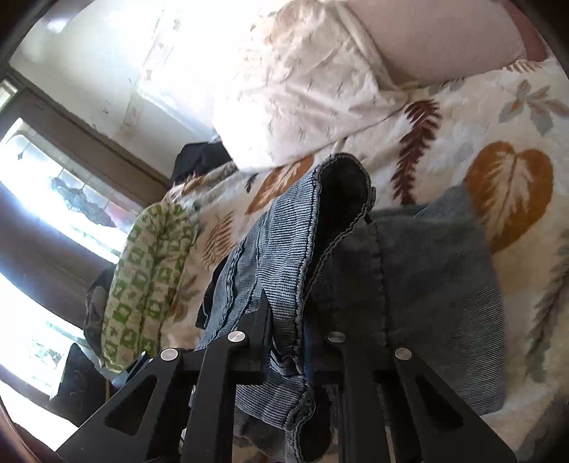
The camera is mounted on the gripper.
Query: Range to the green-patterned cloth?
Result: The camera is 17.1in from the green-patterned cloth.
